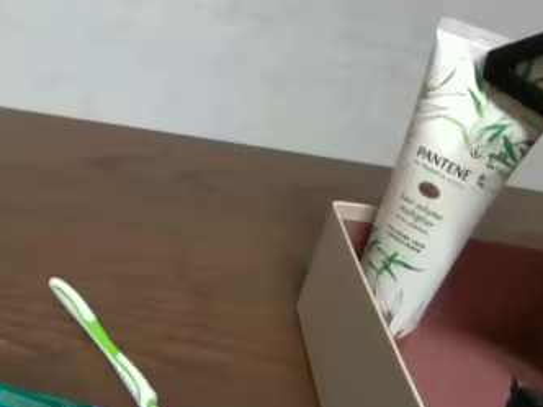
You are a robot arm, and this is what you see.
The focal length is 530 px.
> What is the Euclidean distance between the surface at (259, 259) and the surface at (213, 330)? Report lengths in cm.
The distance is about 9.7 centimeters.
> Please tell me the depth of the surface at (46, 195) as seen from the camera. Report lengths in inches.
That's 17.2 inches.
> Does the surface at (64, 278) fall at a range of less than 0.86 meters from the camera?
yep
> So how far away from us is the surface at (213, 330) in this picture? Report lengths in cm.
35.0 centimeters.
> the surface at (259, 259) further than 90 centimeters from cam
nope
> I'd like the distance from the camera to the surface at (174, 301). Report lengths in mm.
364 millimeters, roughly.
